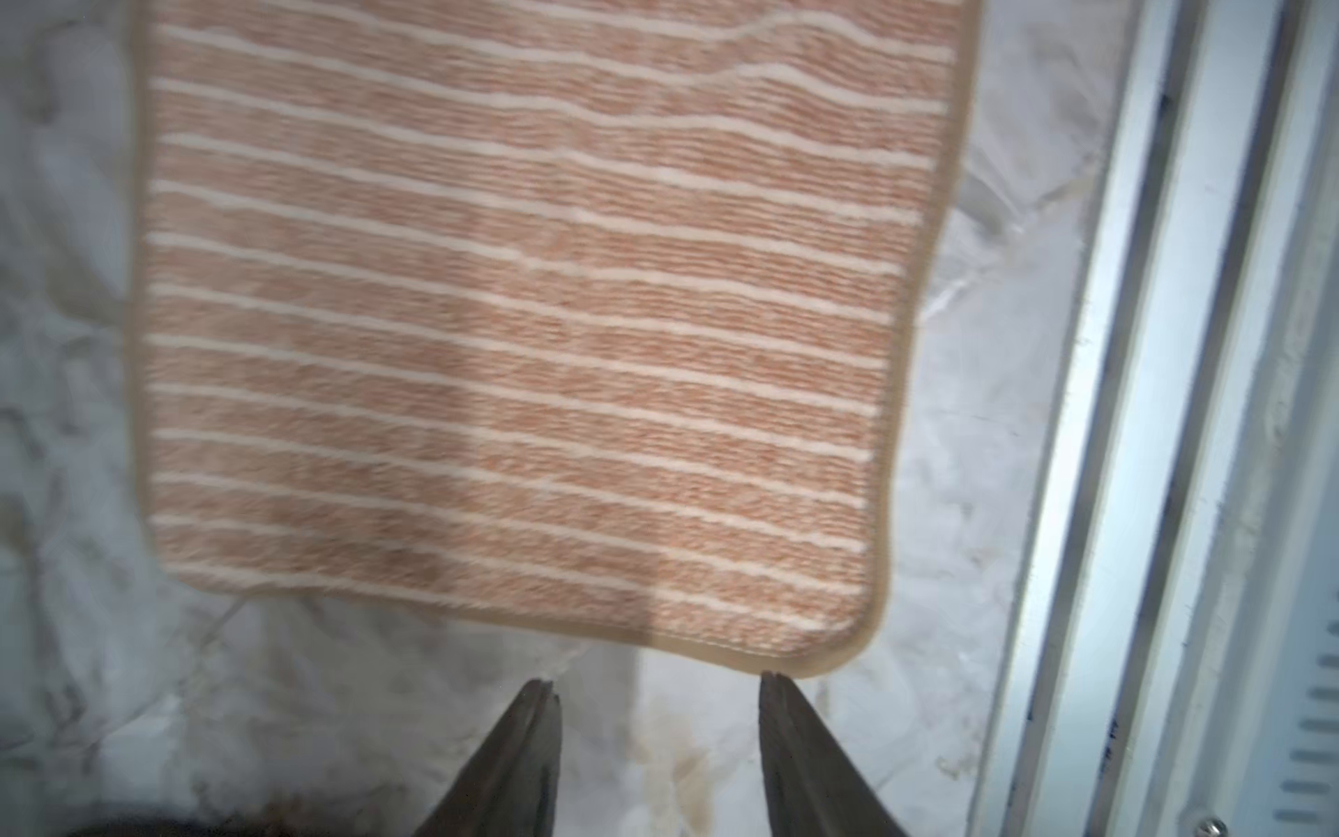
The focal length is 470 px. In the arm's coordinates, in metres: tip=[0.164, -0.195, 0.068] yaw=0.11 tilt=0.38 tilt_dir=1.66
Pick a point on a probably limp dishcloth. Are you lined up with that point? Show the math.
Probably limp dishcloth: at (537, 248)
Where the gripper would land: (663, 574)
Gap right in the picture ≈ -0.038 m
Gap up in the picture ≈ 0.097 m
Picture right, in the arm's axes = (cos(yaw), sin(yaw)) = (cos(0.11), sin(0.11)) = (0.994, 0.110)
Picture up, in the arm's axes = (-sin(yaw), cos(yaw)) = (-0.110, 0.994)
Move = gap right * picture right + gap up * picture up = -0.038 * (0.994, 0.110) + 0.097 * (-0.110, 0.994) = (-0.048, 0.092) m
New position = tip + move = (0.164, -0.195) + (-0.048, 0.092) = (0.116, -0.103) m
Distance to move = sqrt((-0.048)^2 + 0.092^2) = 0.104 m
Lined up (within 0.02 m)? 0.104 >= 0.02, so no
